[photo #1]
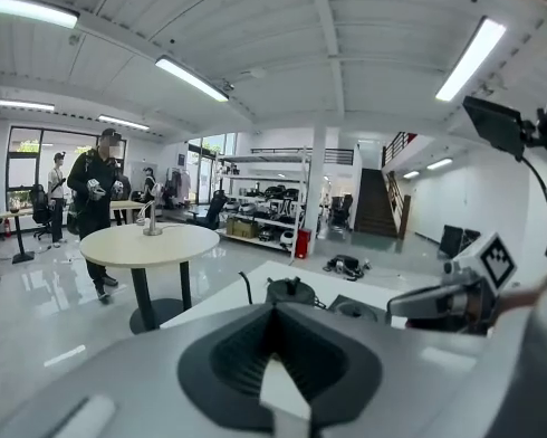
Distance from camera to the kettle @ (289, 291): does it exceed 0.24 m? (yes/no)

yes

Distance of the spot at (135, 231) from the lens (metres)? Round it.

1.1 m

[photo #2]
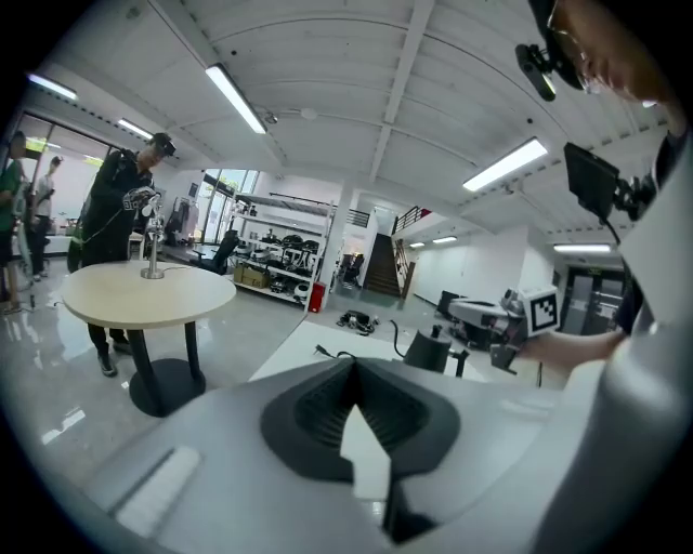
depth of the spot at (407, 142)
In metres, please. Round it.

1.8 m

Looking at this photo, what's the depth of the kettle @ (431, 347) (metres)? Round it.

0.4 m

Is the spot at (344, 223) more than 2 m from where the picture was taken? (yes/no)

yes

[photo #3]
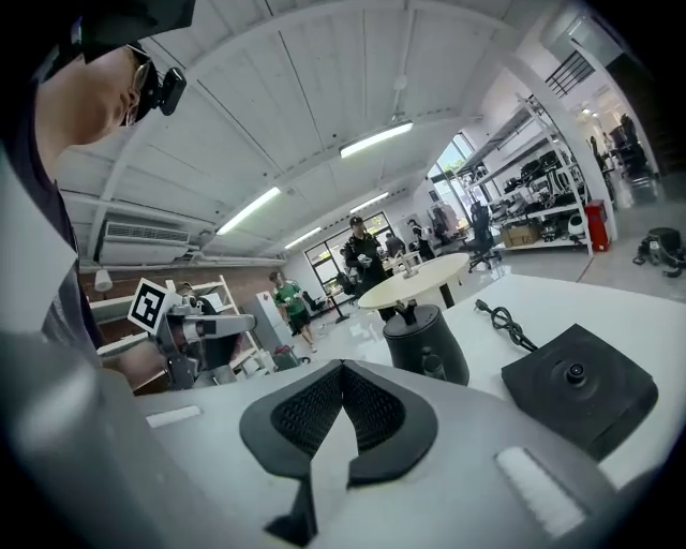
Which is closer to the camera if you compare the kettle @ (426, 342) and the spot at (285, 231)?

the kettle @ (426, 342)

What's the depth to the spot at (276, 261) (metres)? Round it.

4.9 m

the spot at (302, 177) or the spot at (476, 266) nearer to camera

the spot at (302, 177)

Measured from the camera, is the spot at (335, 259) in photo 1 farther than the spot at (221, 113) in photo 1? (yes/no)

no

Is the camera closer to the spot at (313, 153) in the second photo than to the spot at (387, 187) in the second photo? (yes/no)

yes

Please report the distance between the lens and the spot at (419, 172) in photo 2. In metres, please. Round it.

2.4 m

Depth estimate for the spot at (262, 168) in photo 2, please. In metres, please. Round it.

3.0 m

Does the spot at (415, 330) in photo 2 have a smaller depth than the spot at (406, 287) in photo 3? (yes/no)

no

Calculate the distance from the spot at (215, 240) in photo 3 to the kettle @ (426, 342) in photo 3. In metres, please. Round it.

3.9 m

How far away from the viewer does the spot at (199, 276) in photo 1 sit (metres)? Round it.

2.1 m

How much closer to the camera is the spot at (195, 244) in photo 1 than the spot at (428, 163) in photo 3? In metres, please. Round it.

2.5 m

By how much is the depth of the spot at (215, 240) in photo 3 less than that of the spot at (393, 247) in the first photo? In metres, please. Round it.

0.9 m

